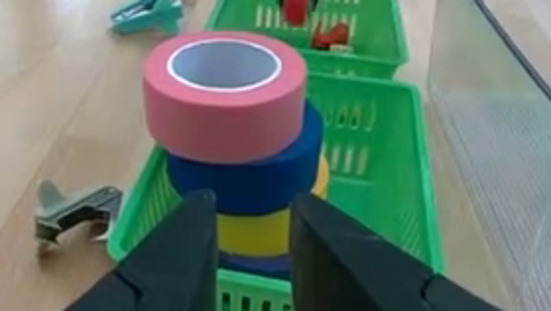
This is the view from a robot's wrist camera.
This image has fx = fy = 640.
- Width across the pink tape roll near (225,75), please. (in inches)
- 2.2 inches
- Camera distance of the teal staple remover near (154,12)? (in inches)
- 19.4 inches
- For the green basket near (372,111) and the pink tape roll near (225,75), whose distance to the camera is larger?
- the green basket
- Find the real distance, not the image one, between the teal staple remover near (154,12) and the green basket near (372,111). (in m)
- 0.220 metres
